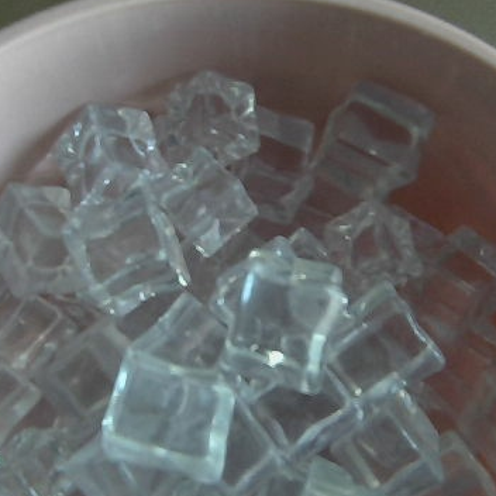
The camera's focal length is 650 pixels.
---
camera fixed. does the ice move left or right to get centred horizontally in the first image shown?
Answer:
right
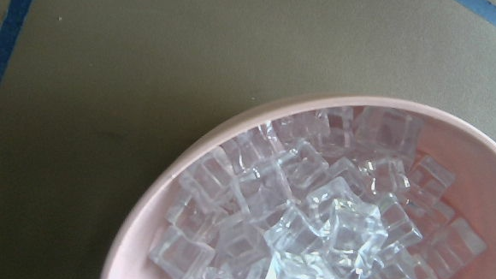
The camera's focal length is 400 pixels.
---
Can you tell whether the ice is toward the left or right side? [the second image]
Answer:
right
